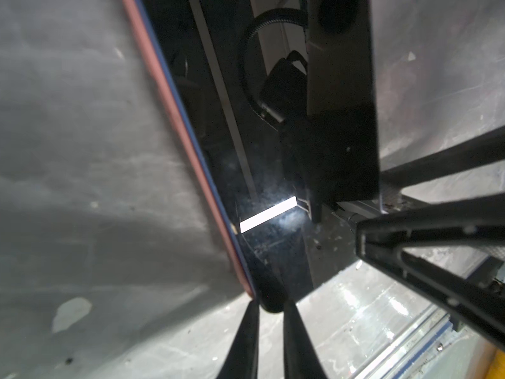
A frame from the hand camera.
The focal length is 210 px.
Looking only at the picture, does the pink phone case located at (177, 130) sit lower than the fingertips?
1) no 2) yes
1
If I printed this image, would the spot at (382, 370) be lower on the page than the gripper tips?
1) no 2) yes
2
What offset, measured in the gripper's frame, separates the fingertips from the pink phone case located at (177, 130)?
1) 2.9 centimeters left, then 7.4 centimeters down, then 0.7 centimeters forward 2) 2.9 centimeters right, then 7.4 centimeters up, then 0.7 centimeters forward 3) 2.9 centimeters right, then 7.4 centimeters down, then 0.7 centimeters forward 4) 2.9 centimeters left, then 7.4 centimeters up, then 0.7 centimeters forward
4
